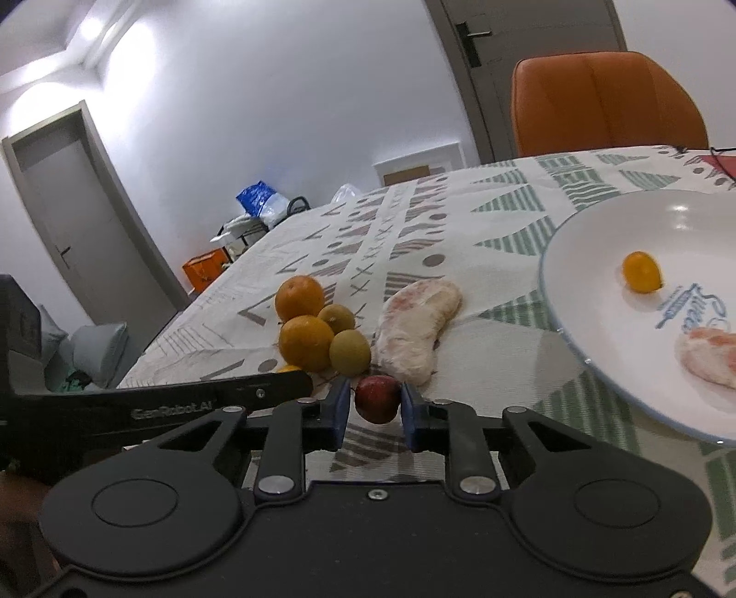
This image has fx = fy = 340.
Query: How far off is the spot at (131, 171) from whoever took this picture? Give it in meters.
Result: 1.975 meters.
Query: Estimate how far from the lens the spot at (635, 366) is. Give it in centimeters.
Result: Close to 13.0 centimeters.
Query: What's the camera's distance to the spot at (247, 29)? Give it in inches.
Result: Approximately 50.8 inches.
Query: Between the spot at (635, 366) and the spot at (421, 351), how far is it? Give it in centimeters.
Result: Approximately 11.8 centimeters.
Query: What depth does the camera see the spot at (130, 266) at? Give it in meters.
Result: Approximately 2.105 meters.
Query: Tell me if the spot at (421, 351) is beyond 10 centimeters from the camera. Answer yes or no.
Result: Yes.
